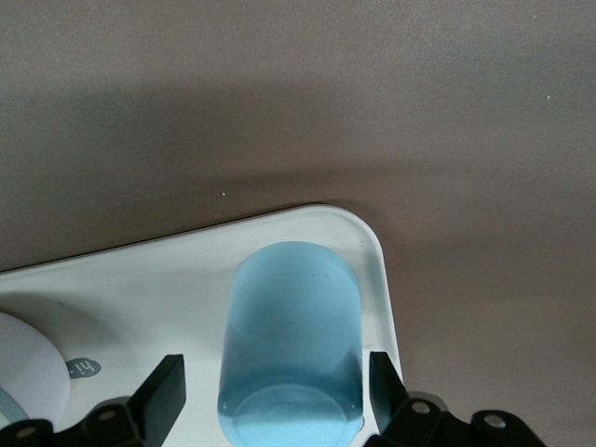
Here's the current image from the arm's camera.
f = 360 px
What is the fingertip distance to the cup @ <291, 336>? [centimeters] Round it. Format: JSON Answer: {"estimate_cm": 3}
